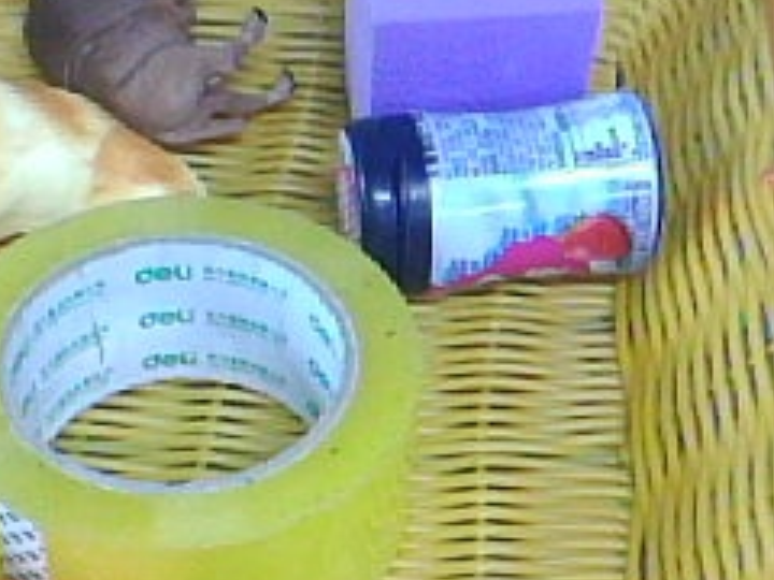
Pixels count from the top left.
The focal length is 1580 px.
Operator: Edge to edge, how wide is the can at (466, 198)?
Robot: 0.040 meters
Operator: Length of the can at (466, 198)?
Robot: 0.082 meters
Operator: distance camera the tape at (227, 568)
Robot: 0.323 meters
